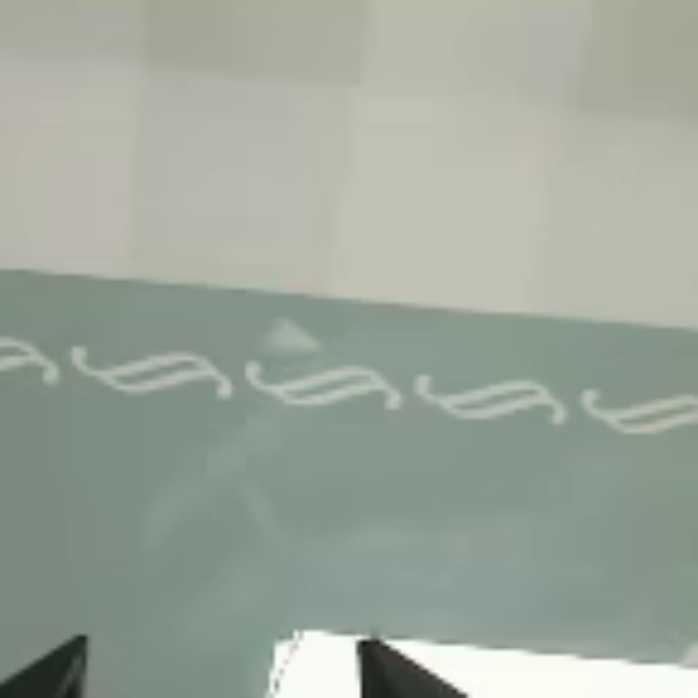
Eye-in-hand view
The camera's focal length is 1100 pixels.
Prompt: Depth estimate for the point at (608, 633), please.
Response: 11.4 in or so.

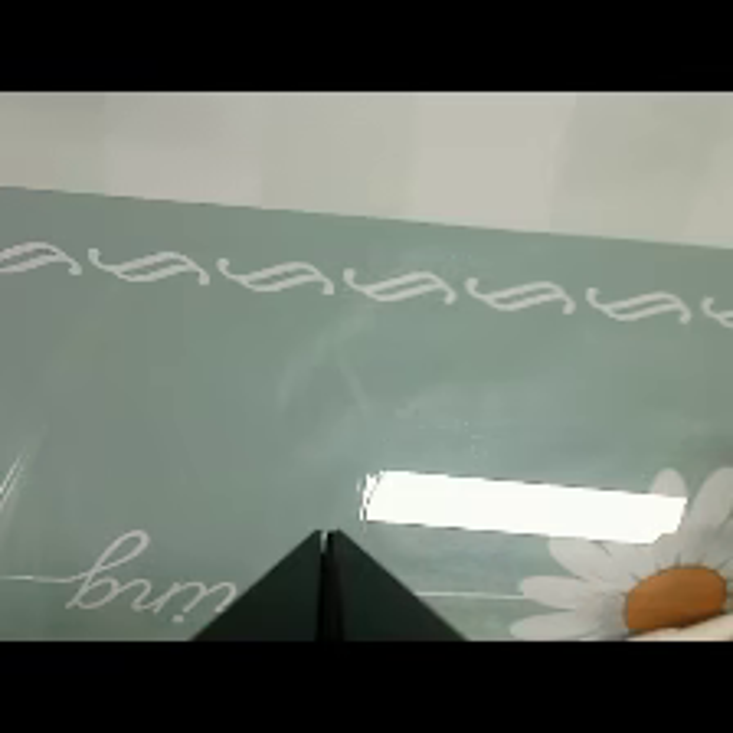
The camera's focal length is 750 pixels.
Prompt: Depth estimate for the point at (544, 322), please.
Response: 9.7 in or so.

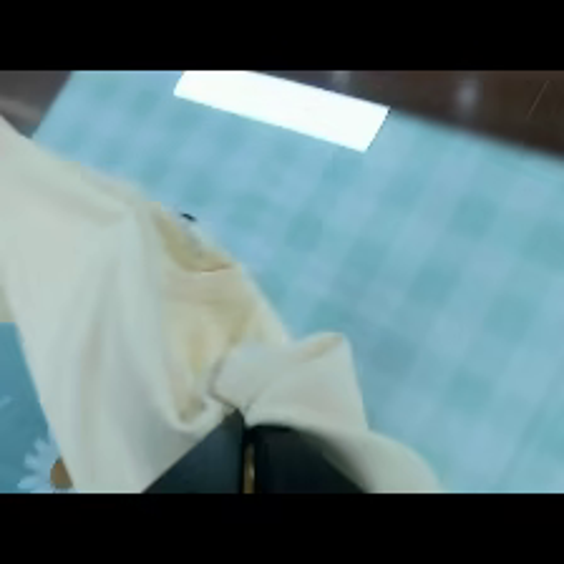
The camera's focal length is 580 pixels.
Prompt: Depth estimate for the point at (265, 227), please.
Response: 26.3 in or so.

